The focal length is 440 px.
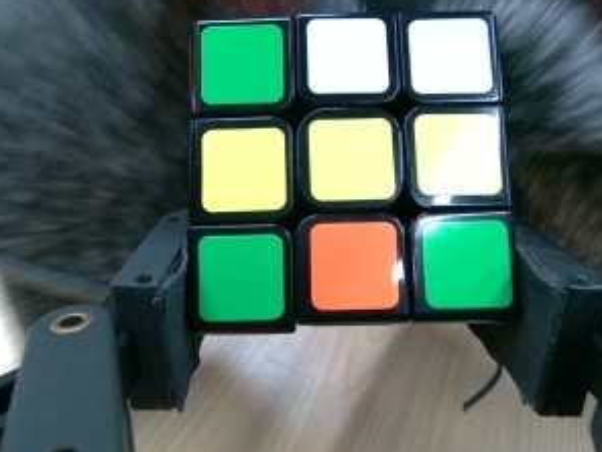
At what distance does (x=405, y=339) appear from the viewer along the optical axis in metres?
0.222

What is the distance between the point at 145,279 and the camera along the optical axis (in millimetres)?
75

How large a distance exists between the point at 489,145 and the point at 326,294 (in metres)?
0.042

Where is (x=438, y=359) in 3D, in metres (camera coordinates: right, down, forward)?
(0.066, 0.064, 0.213)

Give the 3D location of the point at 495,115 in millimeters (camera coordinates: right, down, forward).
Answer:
(37, -21, 85)

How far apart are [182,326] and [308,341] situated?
14.3 centimetres

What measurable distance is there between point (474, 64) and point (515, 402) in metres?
0.169

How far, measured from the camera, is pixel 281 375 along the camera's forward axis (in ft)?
0.655

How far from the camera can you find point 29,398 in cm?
5.5

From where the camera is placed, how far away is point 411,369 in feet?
0.680

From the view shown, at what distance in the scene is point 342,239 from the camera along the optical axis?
82 millimetres

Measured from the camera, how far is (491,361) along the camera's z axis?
8.42 inches

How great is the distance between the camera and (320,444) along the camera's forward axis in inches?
6.92

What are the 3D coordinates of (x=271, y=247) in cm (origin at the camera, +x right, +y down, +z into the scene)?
(-0.6, 0.4, 8.2)

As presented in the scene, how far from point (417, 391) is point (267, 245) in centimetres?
14.8

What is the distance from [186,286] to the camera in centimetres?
8.2

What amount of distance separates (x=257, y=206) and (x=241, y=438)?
12.9 cm

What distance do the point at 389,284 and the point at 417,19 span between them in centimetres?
5.1
